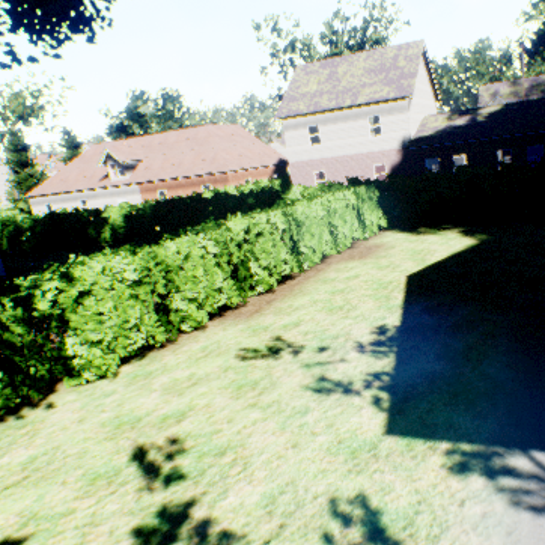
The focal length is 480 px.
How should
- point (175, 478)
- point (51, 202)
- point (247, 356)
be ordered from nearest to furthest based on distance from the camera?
point (175, 478) < point (247, 356) < point (51, 202)

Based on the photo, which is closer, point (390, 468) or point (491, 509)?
point (491, 509)

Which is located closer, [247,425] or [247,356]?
[247,425]

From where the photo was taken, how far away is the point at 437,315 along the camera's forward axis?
10152mm

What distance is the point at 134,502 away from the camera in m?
6.10

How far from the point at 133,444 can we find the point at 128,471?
27.6 inches

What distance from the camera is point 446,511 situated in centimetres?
471

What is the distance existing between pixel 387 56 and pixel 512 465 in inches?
1491

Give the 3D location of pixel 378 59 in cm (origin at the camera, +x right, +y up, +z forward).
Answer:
(852, 1674, 3741)

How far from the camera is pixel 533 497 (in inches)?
180

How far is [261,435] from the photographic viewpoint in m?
6.92

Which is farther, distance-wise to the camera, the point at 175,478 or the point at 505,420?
the point at 175,478

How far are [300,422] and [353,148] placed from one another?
105ft

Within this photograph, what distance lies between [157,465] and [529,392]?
17.4 ft

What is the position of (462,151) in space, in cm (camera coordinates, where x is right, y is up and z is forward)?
(1347, 853, 3231)

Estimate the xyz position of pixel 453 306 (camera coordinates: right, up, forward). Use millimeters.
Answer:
(4183, -784, 10499)

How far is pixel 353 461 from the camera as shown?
5867mm

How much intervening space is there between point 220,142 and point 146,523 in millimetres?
43661

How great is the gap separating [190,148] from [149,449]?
42.8 metres

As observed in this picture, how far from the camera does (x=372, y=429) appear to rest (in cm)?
644

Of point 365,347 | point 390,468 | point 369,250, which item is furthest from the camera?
point 369,250

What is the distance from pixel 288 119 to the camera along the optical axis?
3849 centimetres

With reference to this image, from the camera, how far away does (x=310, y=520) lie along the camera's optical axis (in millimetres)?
5073
